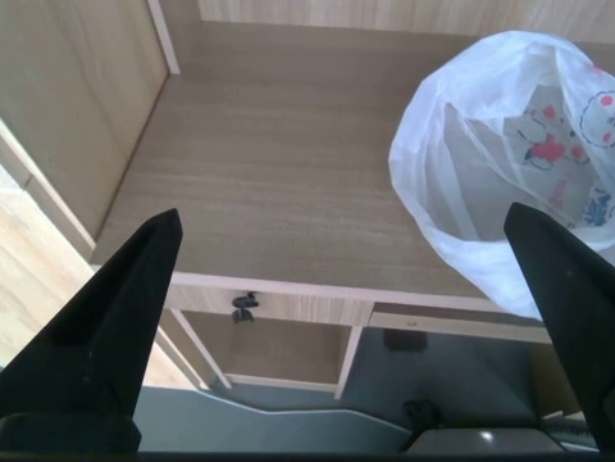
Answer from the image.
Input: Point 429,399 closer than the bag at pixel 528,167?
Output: No
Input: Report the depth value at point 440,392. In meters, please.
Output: Looking through the camera, point 440,392 is about 1.06 m away.
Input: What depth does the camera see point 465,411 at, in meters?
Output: Looking through the camera, point 465,411 is about 1.04 m away.
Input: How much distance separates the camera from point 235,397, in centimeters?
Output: In this image, the depth of point 235,397 is roughly 105 cm.
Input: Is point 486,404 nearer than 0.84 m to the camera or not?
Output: No
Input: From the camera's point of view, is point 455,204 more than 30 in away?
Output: No
